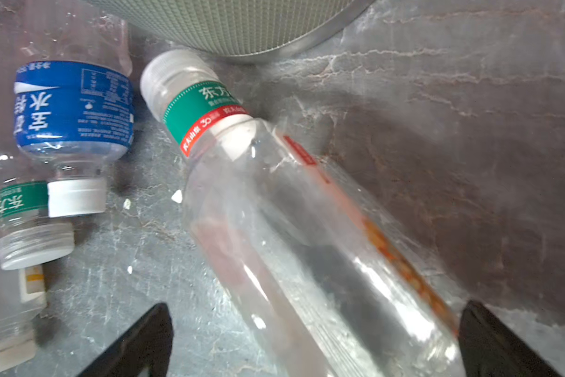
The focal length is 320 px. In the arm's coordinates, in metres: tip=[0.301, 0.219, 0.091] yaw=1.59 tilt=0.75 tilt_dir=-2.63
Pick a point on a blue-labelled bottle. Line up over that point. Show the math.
Blue-labelled bottle: at (72, 83)
Going straight down, the gripper lands at: (368, 271)
Offset right in the image ≈ -0.163 m
Offset up in the image ≈ 0.100 m
Image right, in the arm's axes = (cos(yaw), sin(yaw)) = (cos(1.59), sin(1.59)) = (-0.019, 1.000)
Image up, in the arm's axes = (-sin(yaw), cos(yaw)) = (-1.000, -0.019)
Move = offset right × image right + offset up × image up = -0.163 × (-0.019, 1.000) + 0.100 × (-1.000, -0.019) = (-0.097, -0.165) m
Goal = tip + move = (0.301, 0.219) + (-0.097, -0.165) = (0.204, 0.054) m
Length of the move = √((-0.097)² + (-0.165)²) = 0.191 m
Lined up before moving (within 0.02 m)? 0.191 ≥ 0.02, so no
